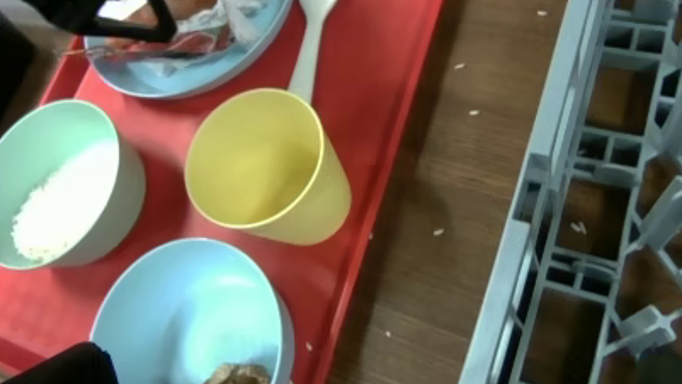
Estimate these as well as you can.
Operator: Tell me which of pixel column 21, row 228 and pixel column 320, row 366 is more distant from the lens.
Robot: Pixel column 21, row 228, it's more distant.
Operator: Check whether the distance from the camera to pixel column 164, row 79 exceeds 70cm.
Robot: nope
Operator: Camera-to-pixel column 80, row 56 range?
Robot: Roughly 45.9cm from the viewpoint.
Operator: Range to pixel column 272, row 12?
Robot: Looks like 40.0cm.
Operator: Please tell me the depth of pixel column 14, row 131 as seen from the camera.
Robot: Estimated at 39.7cm.
